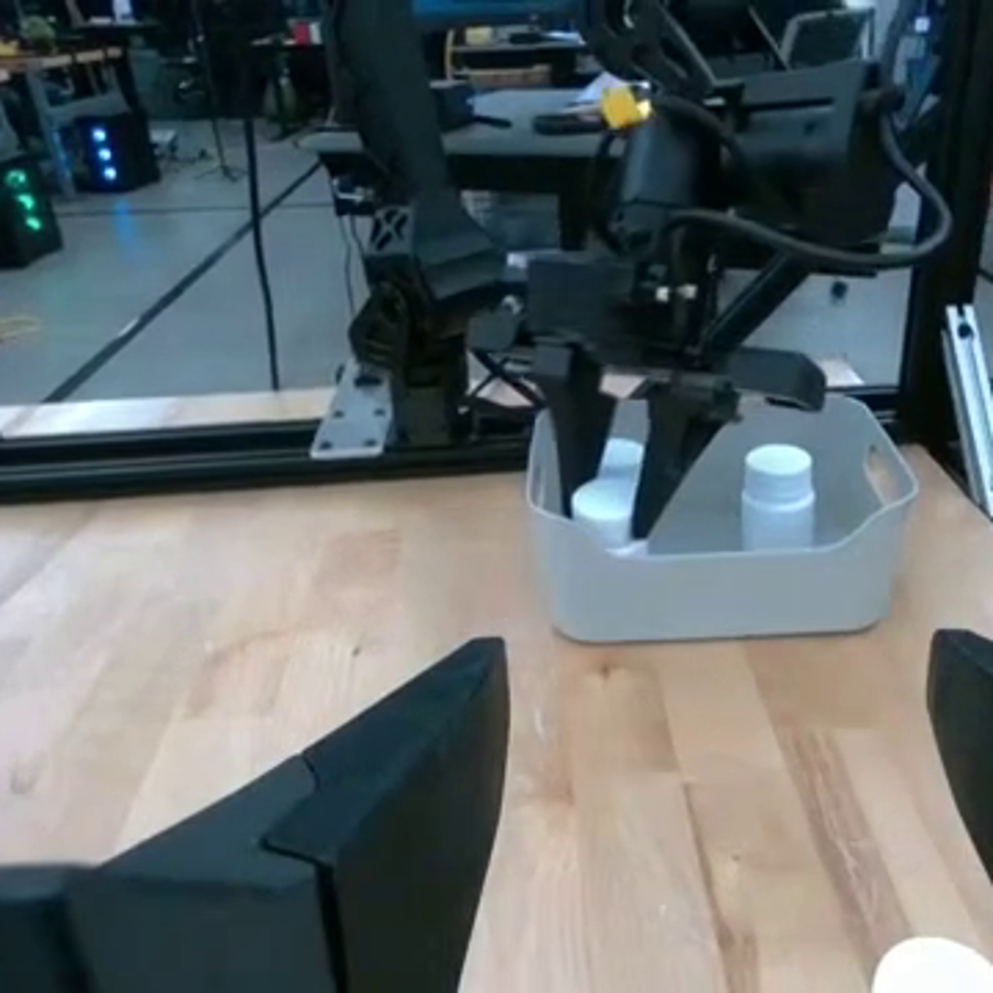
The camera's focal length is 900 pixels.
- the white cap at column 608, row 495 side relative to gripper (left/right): left
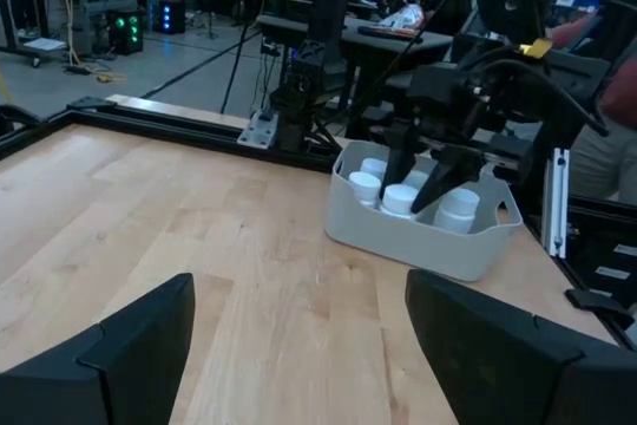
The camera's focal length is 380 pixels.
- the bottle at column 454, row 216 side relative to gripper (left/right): right
